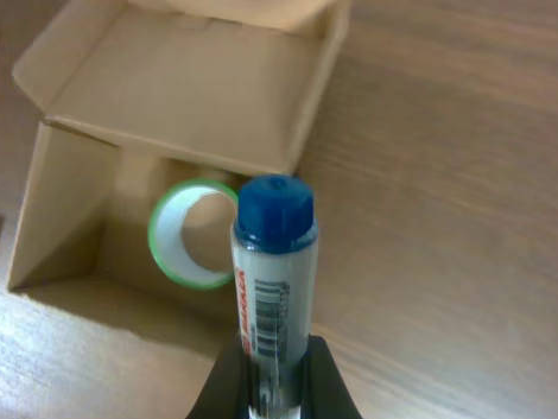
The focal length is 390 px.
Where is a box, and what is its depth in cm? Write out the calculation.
Location: (191, 84)
Endpoints: (20, 87), (324, 87)
Size in pixels = 324 - 20 = 304 px
True size ≈ 21.8 cm
Depth = focal length × true size / size in pixels = 390 × 21.8 / 304 = 28.0 cm
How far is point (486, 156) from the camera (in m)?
0.324
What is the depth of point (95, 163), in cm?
35.1
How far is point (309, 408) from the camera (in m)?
0.066
